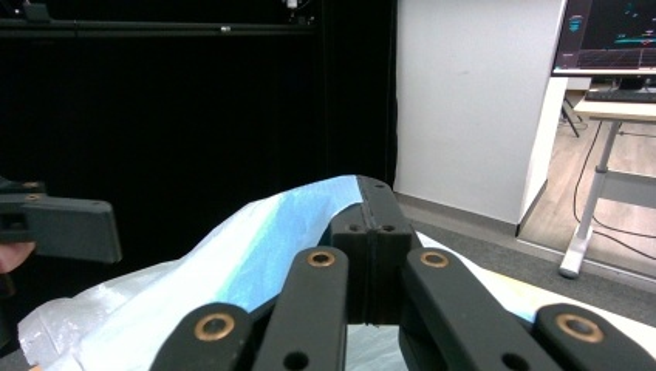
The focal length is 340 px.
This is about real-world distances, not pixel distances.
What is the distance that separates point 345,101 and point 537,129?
0.912 meters

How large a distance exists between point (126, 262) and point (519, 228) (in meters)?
1.820

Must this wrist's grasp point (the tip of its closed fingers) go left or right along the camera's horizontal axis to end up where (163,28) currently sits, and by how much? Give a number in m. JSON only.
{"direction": "left", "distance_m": 0.501}

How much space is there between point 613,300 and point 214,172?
5.536ft

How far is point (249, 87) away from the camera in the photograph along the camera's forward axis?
4.481ft

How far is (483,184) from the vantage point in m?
1.805

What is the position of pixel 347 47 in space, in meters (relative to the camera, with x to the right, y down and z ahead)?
(0.089, -0.613, 1.494)

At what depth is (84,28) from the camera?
0.860 meters

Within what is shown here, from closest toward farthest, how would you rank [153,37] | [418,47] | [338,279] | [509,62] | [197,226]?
[338,279]
[153,37]
[197,226]
[509,62]
[418,47]

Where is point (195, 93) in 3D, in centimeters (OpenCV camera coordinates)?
(-46.9, -32.6, 119.7)

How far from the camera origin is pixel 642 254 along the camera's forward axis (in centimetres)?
160.4

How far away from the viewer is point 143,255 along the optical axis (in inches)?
47.47

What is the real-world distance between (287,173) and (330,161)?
222 millimetres

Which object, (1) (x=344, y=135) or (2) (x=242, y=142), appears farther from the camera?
(1) (x=344, y=135)

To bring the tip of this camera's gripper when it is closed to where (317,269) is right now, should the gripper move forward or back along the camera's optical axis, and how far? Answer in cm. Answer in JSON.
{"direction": "back", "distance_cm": 4.5}

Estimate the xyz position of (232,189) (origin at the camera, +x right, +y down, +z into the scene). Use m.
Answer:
(-0.402, 0.019, 1.435)

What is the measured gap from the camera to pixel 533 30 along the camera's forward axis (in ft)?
4.777

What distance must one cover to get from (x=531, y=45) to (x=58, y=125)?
70.89 inches

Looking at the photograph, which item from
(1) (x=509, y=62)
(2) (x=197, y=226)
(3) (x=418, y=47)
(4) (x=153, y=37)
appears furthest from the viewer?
(3) (x=418, y=47)

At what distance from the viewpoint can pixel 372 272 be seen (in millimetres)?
82

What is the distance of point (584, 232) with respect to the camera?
5.444 ft

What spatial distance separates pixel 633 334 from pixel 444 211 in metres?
1.583

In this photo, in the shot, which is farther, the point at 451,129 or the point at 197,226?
the point at 451,129

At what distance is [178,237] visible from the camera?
129.8cm

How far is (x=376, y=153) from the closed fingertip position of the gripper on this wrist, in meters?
1.519

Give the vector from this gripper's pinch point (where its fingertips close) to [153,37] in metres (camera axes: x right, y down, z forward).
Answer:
(-0.533, -0.452, 0.898)

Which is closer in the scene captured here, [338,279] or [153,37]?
[338,279]
